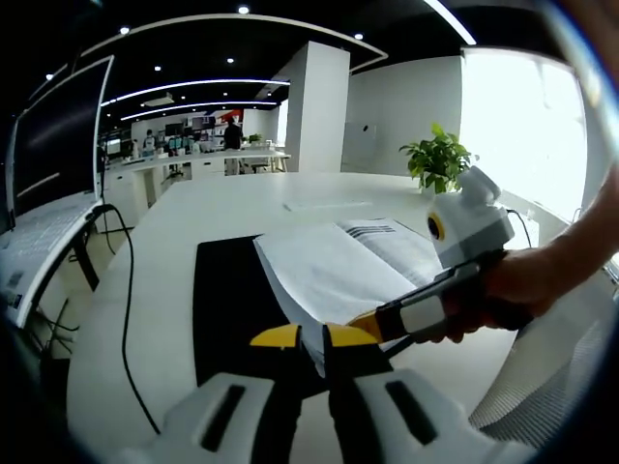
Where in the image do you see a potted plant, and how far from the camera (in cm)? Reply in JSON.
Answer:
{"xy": [437, 159], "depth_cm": 74.7}

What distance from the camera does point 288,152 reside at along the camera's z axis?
305.5 centimetres

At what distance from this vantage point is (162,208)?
529 millimetres

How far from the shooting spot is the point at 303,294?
0.854 feet

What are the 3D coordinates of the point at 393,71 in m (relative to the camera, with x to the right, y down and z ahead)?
(1.391, -2.761, 2.465)

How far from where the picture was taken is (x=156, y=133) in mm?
3799

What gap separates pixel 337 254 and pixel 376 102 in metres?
3.645

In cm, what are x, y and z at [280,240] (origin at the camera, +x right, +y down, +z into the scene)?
(-6.2, 1.6, 39.2)

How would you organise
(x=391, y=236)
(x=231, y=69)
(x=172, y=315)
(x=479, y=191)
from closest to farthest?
(x=479, y=191)
(x=172, y=315)
(x=391, y=236)
(x=231, y=69)

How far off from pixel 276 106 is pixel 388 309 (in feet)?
23.940

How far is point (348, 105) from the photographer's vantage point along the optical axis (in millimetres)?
3581

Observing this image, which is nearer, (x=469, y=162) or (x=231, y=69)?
(x=469, y=162)

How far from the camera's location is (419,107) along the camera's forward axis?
2.253m

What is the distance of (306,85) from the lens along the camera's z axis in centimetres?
233.6

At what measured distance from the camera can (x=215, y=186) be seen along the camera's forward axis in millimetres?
780

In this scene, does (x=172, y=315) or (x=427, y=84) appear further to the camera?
(x=427, y=84)

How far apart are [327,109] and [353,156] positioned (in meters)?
1.108

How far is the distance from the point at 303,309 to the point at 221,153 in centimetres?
283.6
